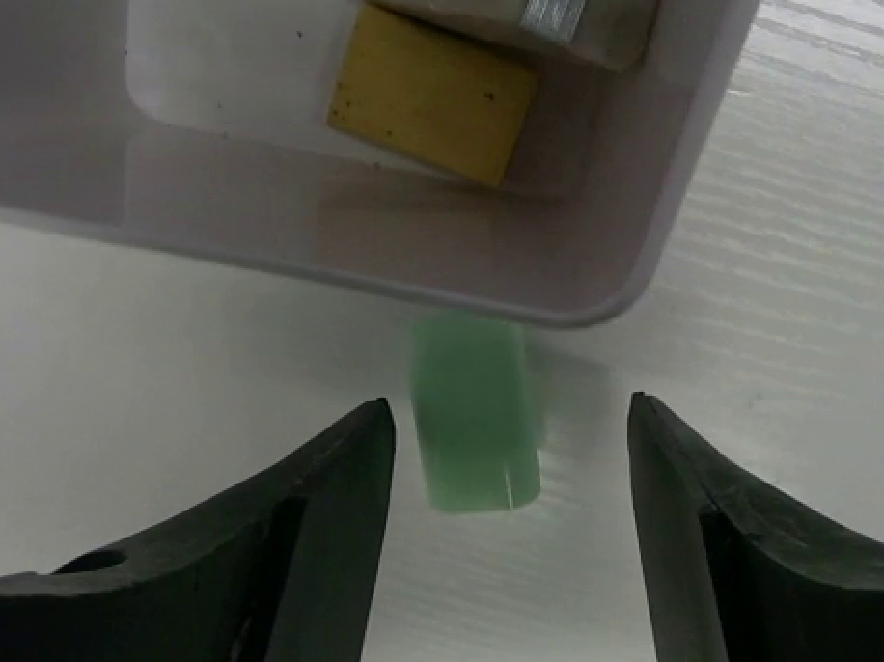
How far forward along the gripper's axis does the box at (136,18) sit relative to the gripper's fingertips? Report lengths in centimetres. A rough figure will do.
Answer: 5 cm from the fingertips.
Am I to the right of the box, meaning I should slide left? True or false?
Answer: True.
